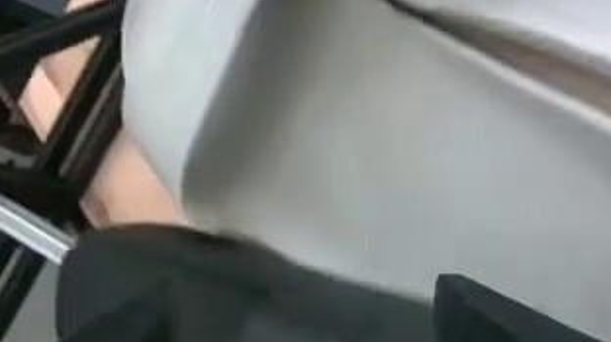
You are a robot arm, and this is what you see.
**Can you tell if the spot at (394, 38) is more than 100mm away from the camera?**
yes

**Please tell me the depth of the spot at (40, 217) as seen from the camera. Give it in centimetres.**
58.1cm

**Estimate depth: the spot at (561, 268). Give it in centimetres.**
17.2cm

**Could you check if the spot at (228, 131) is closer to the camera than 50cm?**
yes

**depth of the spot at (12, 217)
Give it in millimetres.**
536mm

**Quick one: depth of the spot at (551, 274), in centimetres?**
17.3cm

